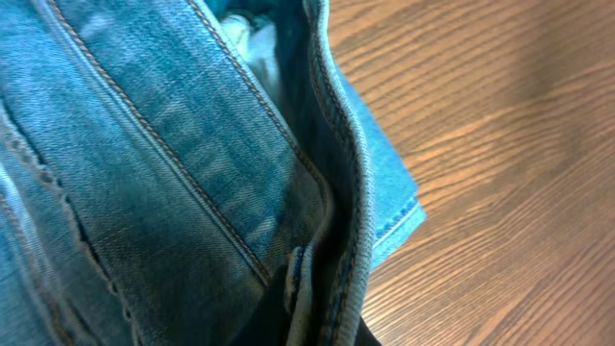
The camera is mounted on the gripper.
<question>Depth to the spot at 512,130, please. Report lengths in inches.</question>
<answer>11.3</answer>
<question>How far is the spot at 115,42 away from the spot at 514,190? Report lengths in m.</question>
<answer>0.321</answer>
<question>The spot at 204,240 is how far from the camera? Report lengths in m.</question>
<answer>0.145</answer>
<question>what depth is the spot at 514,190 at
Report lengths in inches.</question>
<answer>11.2</answer>
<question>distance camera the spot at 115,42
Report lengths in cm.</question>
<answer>13.6</answer>
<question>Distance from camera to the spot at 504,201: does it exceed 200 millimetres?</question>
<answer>yep</answer>
